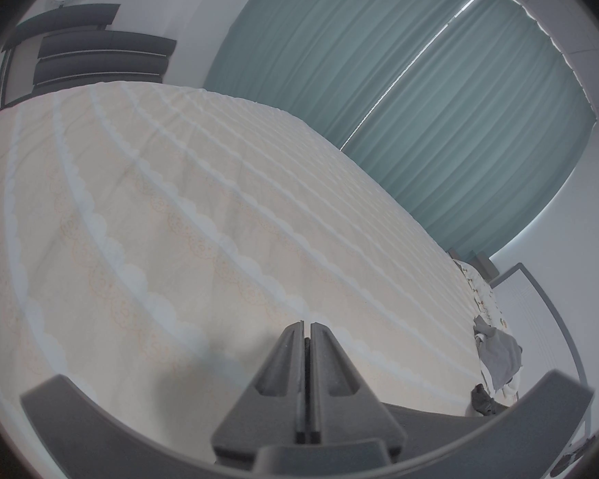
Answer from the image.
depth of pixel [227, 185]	21.6 centimeters.
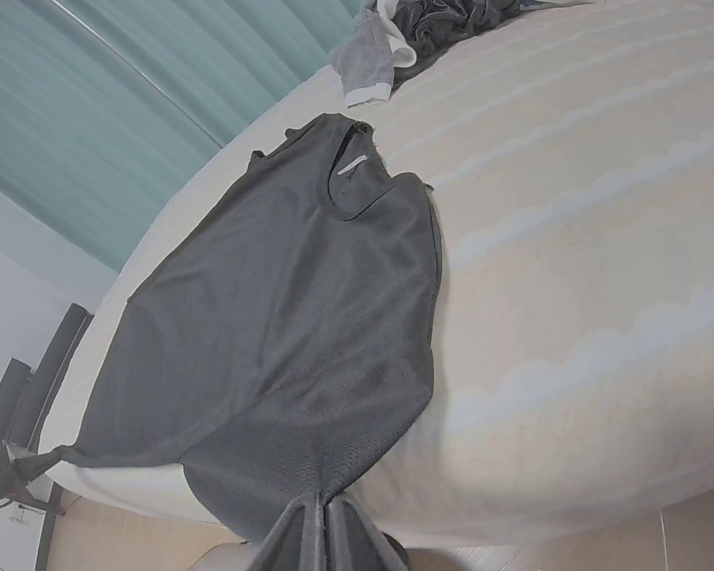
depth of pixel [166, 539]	63.4 centimeters.
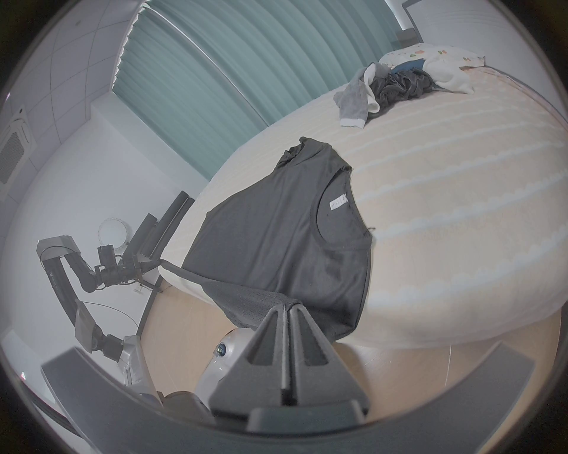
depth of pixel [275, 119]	154.0 centimeters.
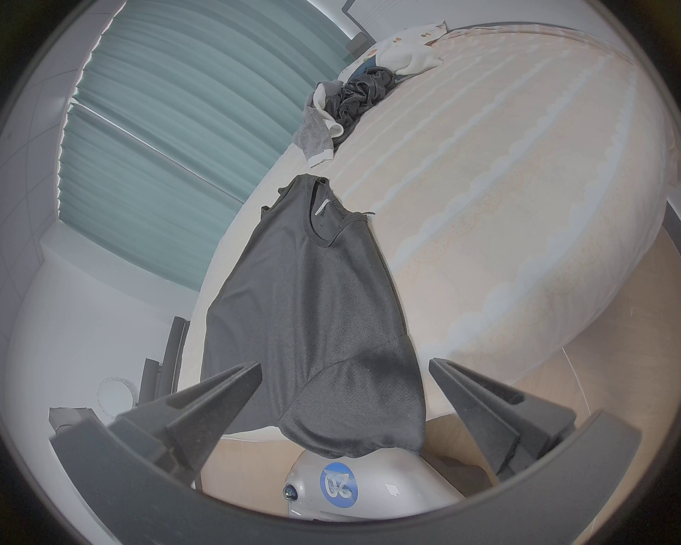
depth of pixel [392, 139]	24.2 centimeters.
